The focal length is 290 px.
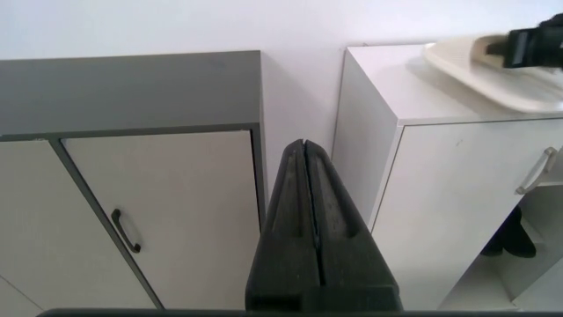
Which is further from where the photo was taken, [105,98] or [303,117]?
[303,117]

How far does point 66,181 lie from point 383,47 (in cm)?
53.3

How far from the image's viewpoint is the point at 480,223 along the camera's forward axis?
0.48 metres

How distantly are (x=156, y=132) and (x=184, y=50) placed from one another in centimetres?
24.7

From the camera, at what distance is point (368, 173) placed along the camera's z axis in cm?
44.6

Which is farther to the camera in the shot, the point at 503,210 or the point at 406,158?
the point at 503,210

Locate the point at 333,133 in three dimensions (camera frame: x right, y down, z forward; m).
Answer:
(0.122, -0.064, 0.658)

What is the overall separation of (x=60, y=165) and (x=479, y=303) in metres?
0.94

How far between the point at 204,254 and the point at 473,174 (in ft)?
1.38

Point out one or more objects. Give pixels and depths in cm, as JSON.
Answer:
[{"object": "grey cabinet", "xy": [131, 97], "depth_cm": 38.9}, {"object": "cabinet door", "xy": [457, 202], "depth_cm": 44.2}]

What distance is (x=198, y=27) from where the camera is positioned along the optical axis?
49.4 centimetres

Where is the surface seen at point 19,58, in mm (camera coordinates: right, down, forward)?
(-447, -179, 512)

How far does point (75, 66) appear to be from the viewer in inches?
18.90

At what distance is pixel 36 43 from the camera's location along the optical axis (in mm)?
498

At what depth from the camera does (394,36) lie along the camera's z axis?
1.734 ft

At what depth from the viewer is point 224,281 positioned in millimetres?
553

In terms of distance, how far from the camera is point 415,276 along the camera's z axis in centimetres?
60.1

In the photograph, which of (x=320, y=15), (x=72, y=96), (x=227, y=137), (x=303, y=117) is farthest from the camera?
(x=303, y=117)
